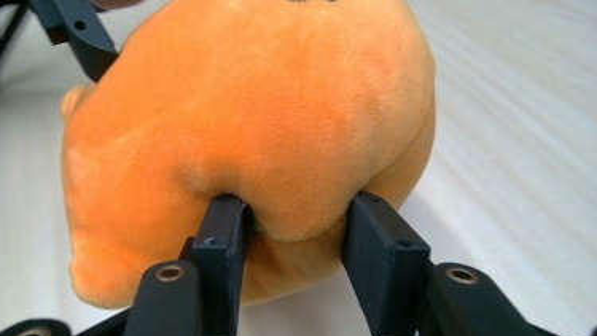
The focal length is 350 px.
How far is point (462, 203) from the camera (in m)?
0.208
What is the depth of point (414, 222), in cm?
20.4
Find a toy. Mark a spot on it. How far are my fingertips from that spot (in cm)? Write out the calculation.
Where the fingertips would meet: pixel (288, 211), depth ~ 11.2 cm
Toy: pixel (260, 101), depth ~ 9.7 cm
Ahead = object depth - fingertip depth = 9.7 - 11.2 = -1.5 cm
Right of the fingertips ~ -0.9 cm
Down from the fingertips ~ -3.2 cm
Total distance = sqrt(ahead**2 + right**2 + down**2) = sqrt((-1.5)**2 + (-0.9)**2 + (-3.2)**2) = 3.6 cm
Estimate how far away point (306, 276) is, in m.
0.110
